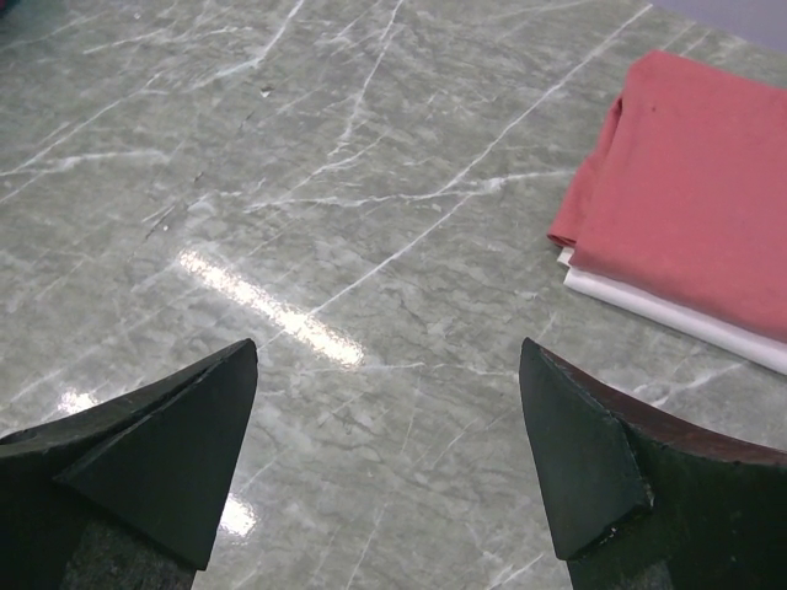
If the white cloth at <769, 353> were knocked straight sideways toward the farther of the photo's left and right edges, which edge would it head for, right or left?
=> left
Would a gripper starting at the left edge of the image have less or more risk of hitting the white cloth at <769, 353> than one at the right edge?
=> less
